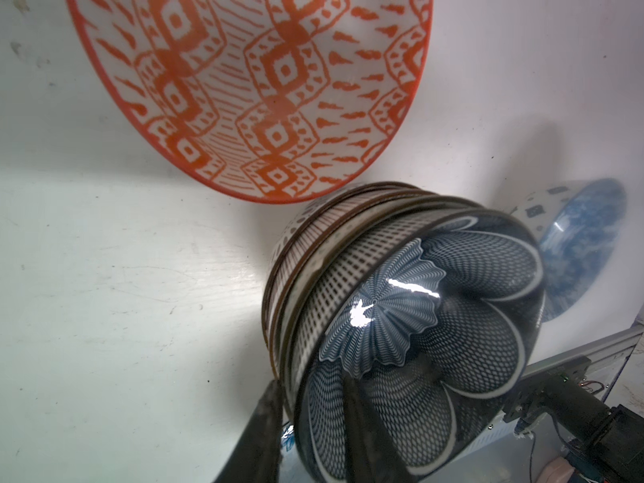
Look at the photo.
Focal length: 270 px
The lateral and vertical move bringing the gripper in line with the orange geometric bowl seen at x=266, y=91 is two centimetres to the left and nine centimetres up.
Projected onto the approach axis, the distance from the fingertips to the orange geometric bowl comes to nine centimetres.
